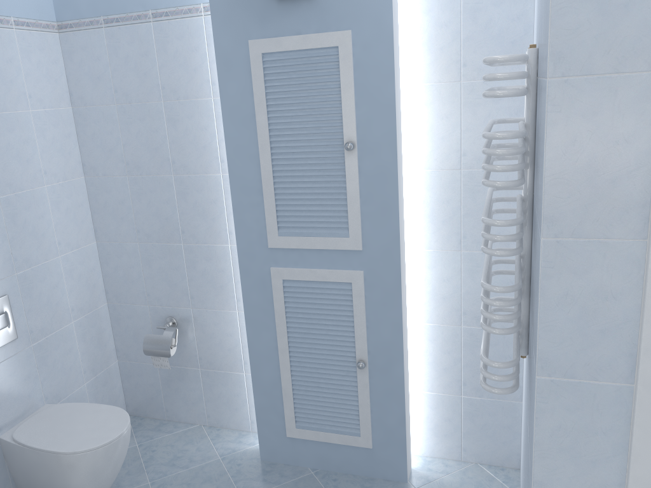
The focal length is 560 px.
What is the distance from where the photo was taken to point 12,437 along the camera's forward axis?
7.66 ft

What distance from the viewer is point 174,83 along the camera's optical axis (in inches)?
98.0

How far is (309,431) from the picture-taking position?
2527mm

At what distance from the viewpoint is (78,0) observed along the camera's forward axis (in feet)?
8.28

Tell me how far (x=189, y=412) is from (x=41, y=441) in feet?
2.76

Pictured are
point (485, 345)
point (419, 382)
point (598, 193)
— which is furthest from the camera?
point (419, 382)

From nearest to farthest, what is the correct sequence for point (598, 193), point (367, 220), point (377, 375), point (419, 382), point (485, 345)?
point (598, 193) → point (485, 345) → point (367, 220) → point (377, 375) → point (419, 382)

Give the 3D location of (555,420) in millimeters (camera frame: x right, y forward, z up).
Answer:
(540, 1323, -414)

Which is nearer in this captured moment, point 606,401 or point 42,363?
point 606,401

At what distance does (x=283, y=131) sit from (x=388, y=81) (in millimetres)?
445

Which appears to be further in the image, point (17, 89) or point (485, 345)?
point (17, 89)

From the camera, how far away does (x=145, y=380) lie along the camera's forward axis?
302cm

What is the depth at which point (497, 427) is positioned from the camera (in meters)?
2.46

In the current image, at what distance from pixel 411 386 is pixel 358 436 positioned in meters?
0.32

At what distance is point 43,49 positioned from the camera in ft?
8.26

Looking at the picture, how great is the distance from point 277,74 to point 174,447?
1.88 meters

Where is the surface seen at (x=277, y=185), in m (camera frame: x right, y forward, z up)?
(-0.19, 2.25, 0.23)

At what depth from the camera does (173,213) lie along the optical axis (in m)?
2.68

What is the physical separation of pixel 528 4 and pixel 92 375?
8.46 feet

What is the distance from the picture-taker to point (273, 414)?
2.57 meters

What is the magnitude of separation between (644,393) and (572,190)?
475mm

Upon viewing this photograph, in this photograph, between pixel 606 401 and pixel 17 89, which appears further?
pixel 17 89

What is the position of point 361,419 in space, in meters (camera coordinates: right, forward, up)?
(0.15, 2.42, -0.75)
